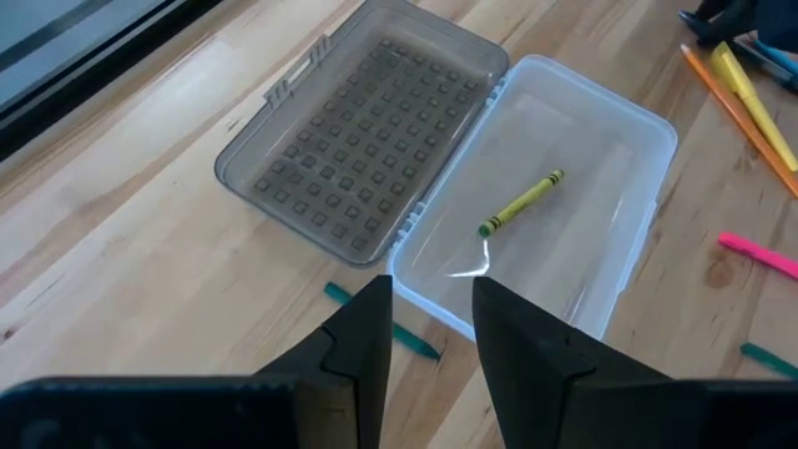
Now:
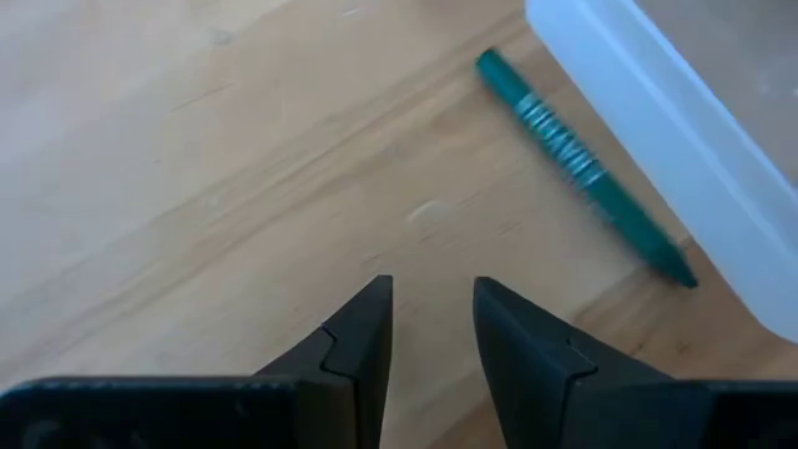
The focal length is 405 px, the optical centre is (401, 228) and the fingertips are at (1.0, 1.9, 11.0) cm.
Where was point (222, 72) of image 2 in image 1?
[240, 270]
